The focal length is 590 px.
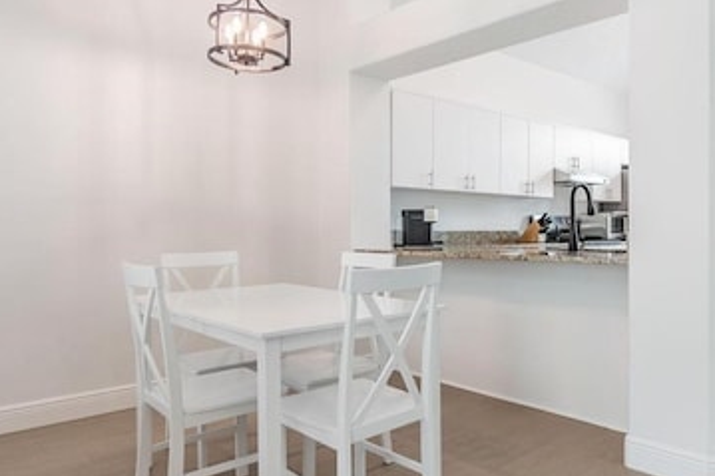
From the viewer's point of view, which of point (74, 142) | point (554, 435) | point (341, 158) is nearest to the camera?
point (554, 435)

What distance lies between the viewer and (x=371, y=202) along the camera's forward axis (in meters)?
4.17

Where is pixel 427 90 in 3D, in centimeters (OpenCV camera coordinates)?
(59, -120, 478)

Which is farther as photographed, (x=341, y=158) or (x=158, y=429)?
(x=341, y=158)

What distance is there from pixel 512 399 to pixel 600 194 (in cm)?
404

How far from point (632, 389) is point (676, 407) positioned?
0.21 metres

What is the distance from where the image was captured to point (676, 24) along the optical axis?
2.29 m

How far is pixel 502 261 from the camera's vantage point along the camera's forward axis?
345 centimetres

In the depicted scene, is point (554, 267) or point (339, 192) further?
point (339, 192)

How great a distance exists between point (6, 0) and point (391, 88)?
2296 millimetres

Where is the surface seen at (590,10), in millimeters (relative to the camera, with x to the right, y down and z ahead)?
(1168, -1129, 2828)

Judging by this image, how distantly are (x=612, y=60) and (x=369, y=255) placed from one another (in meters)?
4.70

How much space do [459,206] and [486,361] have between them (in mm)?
2127

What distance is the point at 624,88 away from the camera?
693cm

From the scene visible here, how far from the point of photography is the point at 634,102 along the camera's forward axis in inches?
95.6

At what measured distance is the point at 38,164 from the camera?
336 cm

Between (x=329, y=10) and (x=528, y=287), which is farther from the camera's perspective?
(x=329, y=10)

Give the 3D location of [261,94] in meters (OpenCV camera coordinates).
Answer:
(-0.62, -0.97, 4.10)

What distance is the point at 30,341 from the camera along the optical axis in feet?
11.1

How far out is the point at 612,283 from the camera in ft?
9.52

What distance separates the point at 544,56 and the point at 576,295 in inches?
136

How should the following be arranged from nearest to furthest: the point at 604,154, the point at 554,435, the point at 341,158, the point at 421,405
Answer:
the point at 421,405 → the point at 554,435 → the point at 341,158 → the point at 604,154

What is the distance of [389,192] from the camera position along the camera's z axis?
4.30 meters
